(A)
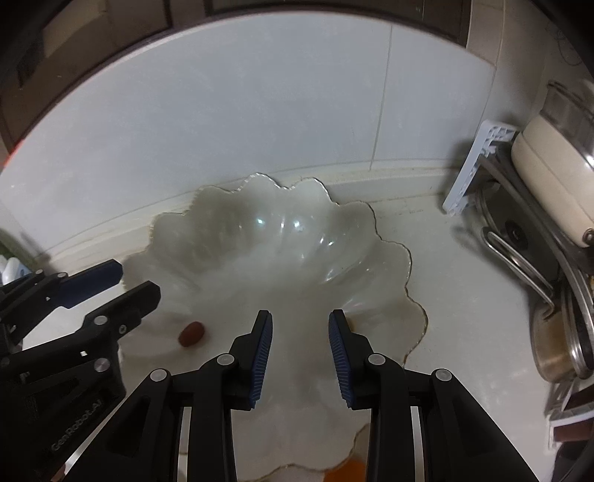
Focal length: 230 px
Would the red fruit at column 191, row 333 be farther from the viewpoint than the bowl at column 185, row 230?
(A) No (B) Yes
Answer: (A) No
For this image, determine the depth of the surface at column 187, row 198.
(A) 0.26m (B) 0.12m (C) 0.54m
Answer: (A) 0.26m
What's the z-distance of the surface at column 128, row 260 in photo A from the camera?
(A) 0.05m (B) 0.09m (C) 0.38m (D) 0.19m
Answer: (D) 0.19m
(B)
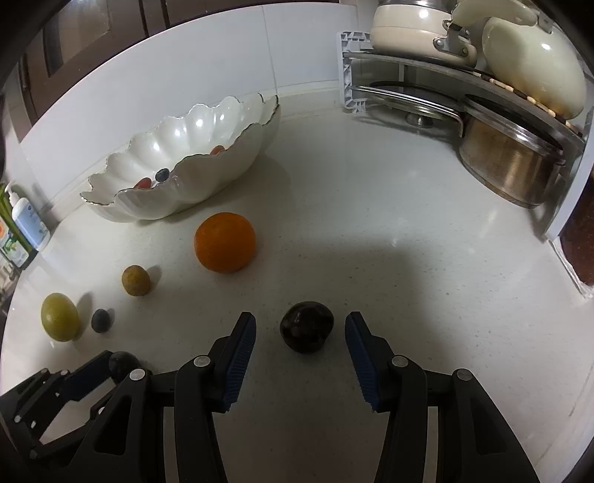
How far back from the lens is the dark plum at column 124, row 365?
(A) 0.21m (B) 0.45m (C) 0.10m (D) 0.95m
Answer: (C) 0.10m
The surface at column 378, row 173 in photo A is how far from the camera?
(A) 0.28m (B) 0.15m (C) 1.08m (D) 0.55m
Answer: (A) 0.28m
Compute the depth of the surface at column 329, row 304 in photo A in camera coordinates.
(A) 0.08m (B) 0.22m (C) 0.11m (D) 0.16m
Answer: (B) 0.22m
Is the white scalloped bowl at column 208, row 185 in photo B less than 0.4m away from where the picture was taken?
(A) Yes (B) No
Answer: (A) Yes
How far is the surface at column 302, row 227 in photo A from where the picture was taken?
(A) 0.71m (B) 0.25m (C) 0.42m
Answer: (B) 0.25m
